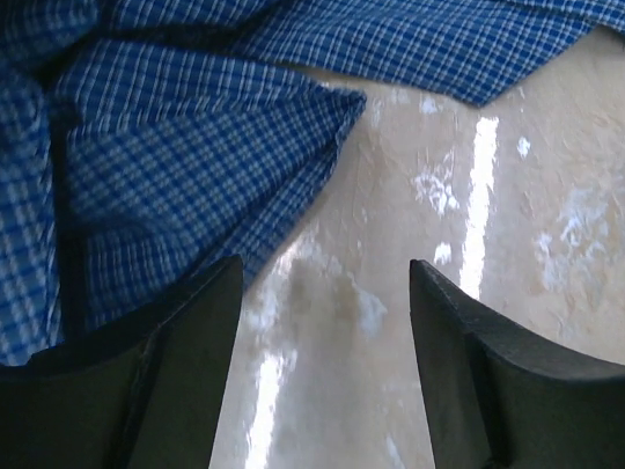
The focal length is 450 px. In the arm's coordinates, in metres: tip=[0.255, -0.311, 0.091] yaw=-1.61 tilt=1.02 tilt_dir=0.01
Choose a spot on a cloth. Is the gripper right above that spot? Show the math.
Cloth: pixel (146, 151)
Going straight down, the gripper lands at: (343, 270)
Error right in the image ≈ -0.077 m
Error up in the image ≈ 0.048 m
Image right, in the arm's axes = (cos(yaw), sin(yaw)) = (cos(-1.61), sin(-1.61)) = (-0.039, -0.999)
Image up, in the arm's axes = (-sin(yaw), cos(yaw)) = (0.999, -0.039)
Move = error right × image right + error up × image up = -0.077 × (-0.039, -0.999) + 0.048 × (0.999, -0.039) = (0.051, 0.075) m
New position = tip + move = (0.255, -0.311) + (0.051, 0.075) = (0.306, -0.236) m
Length of the move = √(0.051² + 0.075²) = 0.091 m
Lined up (within 0.02 m)? 0.091 ≥ 0.02, so no
